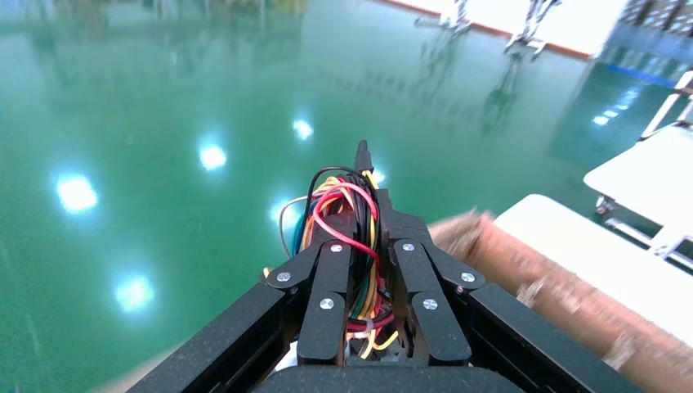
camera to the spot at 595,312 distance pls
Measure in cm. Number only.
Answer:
33.2
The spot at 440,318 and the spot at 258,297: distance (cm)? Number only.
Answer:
4.9
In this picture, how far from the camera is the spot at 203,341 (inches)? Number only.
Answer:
3.3
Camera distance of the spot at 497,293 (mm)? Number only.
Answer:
101
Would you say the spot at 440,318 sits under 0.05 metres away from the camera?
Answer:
nope
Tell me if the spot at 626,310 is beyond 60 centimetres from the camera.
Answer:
nope
